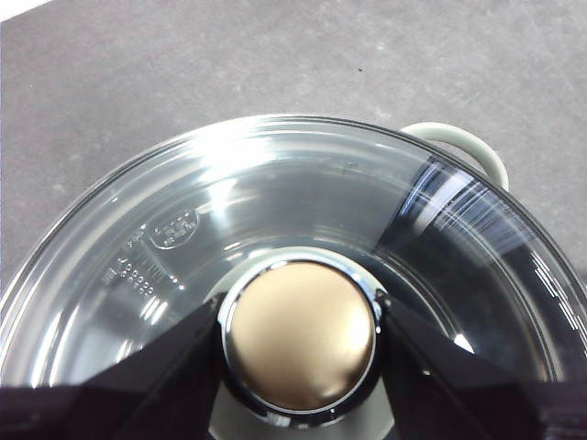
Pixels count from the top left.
Could you estimate how far the lid at (184,230) is from the camera?
Answer: 17.2 centimeters
What distance separates point (73,141) from the camera?
Answer: 37.3 centimeters
Is distance camera to point (9,302) smaller than 20 centimeters? Answer yes or no.
Answer: Yes
